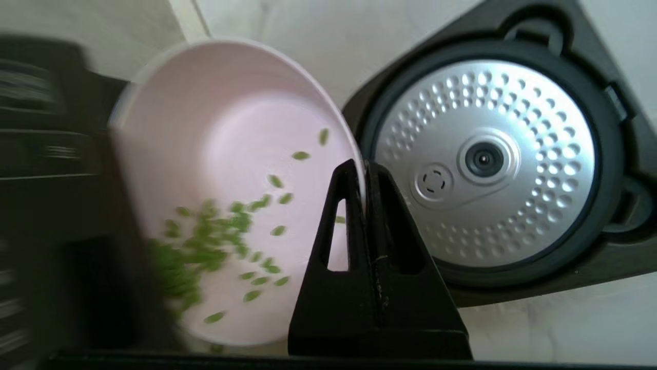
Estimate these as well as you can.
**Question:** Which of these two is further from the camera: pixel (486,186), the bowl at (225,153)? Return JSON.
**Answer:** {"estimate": "pixel (486,186)"}

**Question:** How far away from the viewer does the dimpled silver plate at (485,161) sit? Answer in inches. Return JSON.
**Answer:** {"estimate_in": 12.5}

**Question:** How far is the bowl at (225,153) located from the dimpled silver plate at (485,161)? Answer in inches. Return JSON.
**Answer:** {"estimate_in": 9.7}

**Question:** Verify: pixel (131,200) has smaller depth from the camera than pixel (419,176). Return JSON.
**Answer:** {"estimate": true}

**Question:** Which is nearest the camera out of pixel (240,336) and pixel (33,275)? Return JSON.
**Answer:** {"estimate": "pixel (33,275)"}

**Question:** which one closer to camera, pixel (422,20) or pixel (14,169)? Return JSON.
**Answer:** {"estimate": "pixel (14,169)"}

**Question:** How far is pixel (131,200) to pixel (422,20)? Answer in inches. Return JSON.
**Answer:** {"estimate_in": 17.0}

